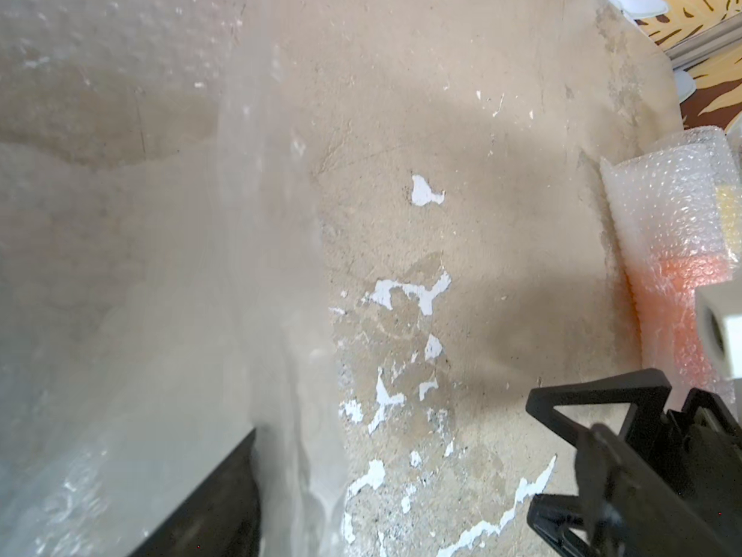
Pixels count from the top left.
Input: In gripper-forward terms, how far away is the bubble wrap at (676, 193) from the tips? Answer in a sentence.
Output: The forward distance from the fingertips along the gripper's pointing direction to the bubble wrap at (676, 193) is 29.6 cm.
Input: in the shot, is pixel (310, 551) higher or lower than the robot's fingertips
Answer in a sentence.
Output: Pixel (310, 551) is lower in the shot.
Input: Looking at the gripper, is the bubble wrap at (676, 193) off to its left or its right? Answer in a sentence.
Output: For alignment with the bubble wrap at (676, 193), the direction of travel is right.
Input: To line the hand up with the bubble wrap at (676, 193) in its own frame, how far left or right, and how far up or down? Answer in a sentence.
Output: To line the gripper up with the bubble wrap at (676, 193) in its own frame, it should move 23.7 cm to the right and 6.6 cm down.
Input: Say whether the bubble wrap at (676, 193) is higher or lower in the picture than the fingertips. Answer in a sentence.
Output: In the picture, the bubble wrap at (676, 193) appears higher than the fingertips.
